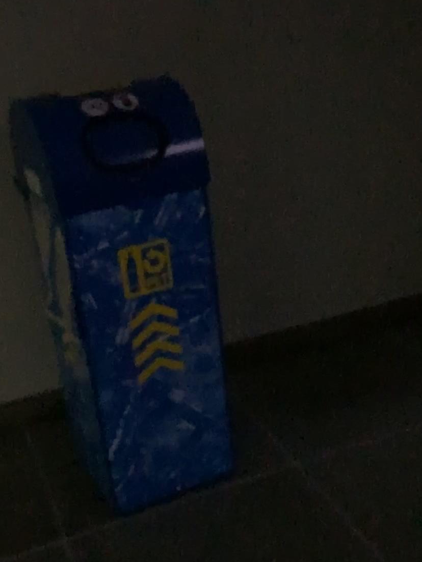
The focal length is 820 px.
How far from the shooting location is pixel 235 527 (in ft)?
6.83

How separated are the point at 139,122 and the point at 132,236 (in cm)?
26

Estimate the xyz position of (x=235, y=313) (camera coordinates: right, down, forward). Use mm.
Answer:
(88, 115, 2897)

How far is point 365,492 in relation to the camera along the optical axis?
216 cm

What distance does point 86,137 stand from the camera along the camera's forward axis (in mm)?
1847

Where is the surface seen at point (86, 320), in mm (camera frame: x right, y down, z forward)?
(-297, 96, 1959)

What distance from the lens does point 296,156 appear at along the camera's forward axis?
9.15 ft

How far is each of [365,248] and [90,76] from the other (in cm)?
118

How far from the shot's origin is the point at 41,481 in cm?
237

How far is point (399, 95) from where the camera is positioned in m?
2.86

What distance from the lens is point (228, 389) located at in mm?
2720

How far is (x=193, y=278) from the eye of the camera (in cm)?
204

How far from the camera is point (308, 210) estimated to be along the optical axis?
2.87 metres

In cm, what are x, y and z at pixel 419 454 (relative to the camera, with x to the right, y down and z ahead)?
(59, 49, 230)

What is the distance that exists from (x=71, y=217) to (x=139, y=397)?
511 mm
